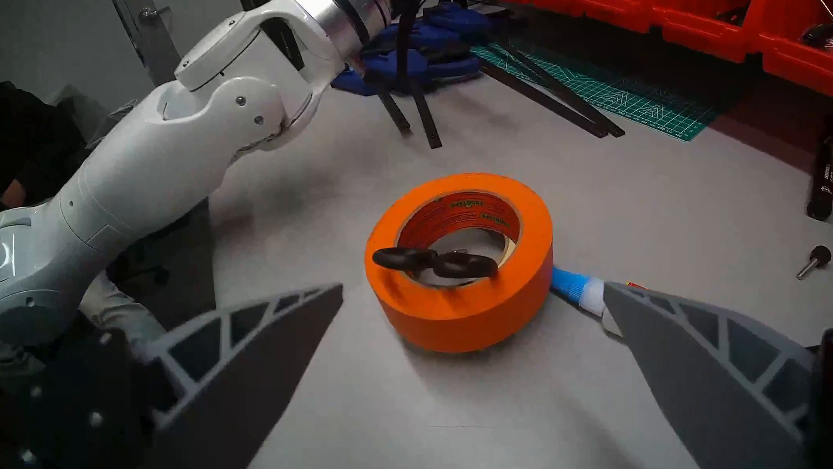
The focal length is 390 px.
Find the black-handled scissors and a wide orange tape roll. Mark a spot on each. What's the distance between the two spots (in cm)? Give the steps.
Black-handled scissors: pixel (433, 263), depth ≈ 19.5 cm
Wide orange tape roll: pixel (462, 314), depth ≈ 19.1 cm
Gap in the image plane ≈ 2.9 cm
Depth gap = 19.5 - 19.1 = 0.4 cm
Distance = √(gap in the image plane² + depth gap²) = √(2.9² + 0.4²) = 2.9 cm
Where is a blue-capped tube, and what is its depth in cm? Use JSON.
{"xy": [573, 285], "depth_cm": 24.5}
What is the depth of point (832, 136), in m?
0.318
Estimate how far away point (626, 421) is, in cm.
19.1
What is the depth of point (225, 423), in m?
0.063
